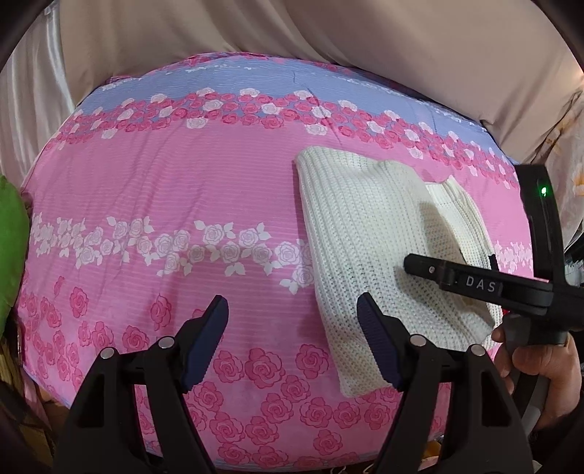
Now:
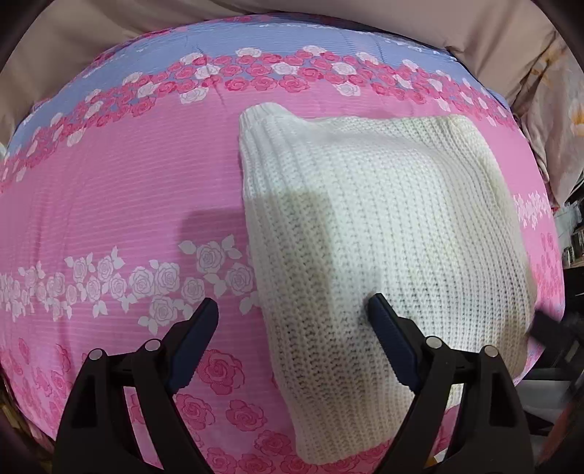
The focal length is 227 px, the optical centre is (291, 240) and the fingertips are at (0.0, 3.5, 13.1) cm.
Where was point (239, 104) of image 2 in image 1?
[352, 148]
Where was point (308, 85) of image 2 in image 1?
[392, 145]
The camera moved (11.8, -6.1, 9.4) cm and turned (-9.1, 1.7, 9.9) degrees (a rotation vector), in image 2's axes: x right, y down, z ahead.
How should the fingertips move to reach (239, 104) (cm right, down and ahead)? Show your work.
Same point in image 1: (352, 148)
Lens distortion: too large to triangulate
Depth by eye ≈ 22.4 cm
Right of the camera ≈ -6.0 cm
Down from the camera ≈ -15.7 cm
From the fingertips = (right, down, depth) - fingertips = (-6.0, -15.7, 22.4) - (0.0, 3.5, 13.1) = (-6.0, -19.2, 9.3) cm
Between the fingers? no
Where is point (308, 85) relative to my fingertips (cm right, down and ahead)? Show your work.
Same point in image 1: (392, 145)
Lens distortion: too large to triangulate
Depth by eye ≈ 24.7 cm
Right of the camera ≈ 2.2 cm
Down from the camera ≈ -20.3 cm
From the fingertips = (right, down, depth) - fingertips = (2.2, -20.3, 24.7) - (0.0, 3.5, 13.1) = (2.2, -23.8, 11.6) cm
Between the fingers? no
